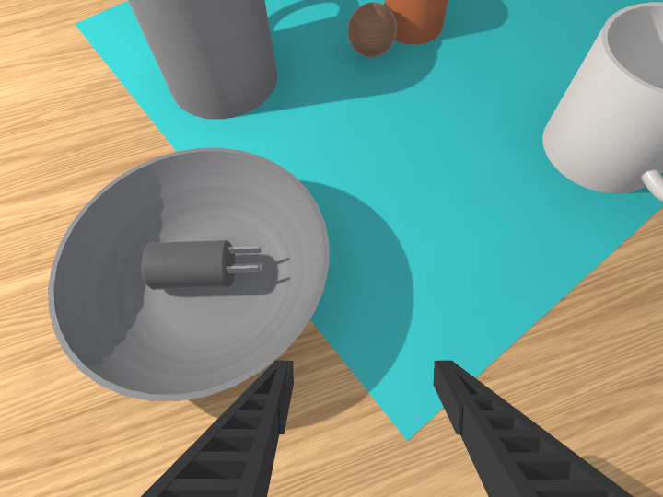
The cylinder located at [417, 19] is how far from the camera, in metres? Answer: 0.346 metres
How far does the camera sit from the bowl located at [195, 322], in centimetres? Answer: 25.3 centimetres
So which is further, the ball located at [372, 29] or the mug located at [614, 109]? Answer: the ball
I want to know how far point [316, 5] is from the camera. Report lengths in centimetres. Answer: 39.5 centimetres
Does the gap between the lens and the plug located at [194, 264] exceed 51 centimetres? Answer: nope
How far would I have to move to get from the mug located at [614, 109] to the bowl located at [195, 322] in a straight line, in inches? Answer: 10.7 inches
